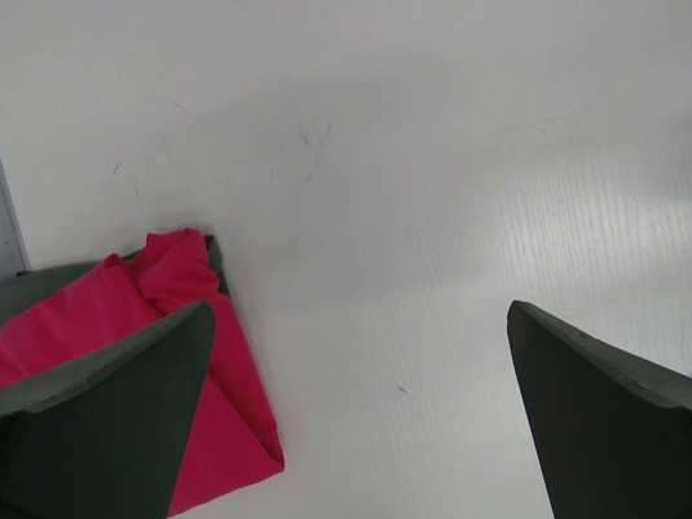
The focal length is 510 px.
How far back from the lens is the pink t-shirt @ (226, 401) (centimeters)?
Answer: It's roughly 37.9 centimeters from the lens.
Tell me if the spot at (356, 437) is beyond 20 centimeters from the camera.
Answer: Yes
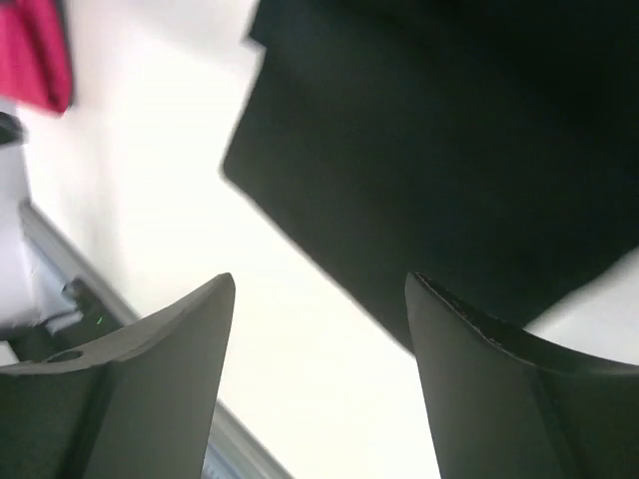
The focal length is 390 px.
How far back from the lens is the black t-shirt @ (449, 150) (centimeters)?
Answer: It's roughly 20.3 centimeters from the lens.
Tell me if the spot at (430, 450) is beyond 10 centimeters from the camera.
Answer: Yes
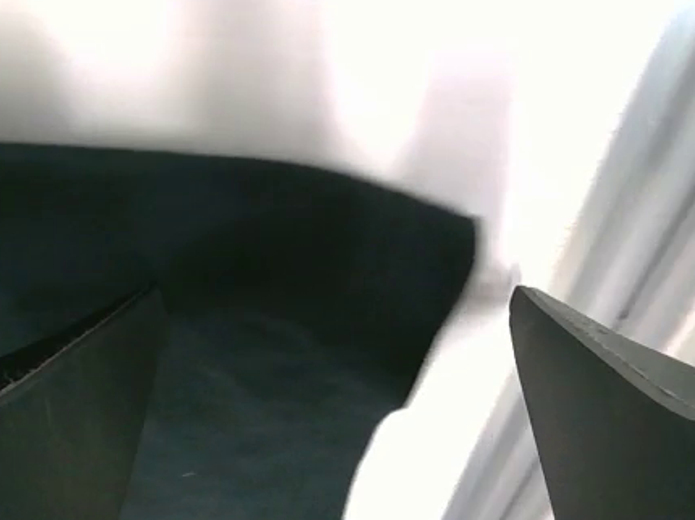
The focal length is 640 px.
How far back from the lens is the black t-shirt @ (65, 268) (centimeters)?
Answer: It's roughly 14.4 centimeters from the lens.
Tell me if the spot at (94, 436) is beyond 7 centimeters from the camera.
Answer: Yes
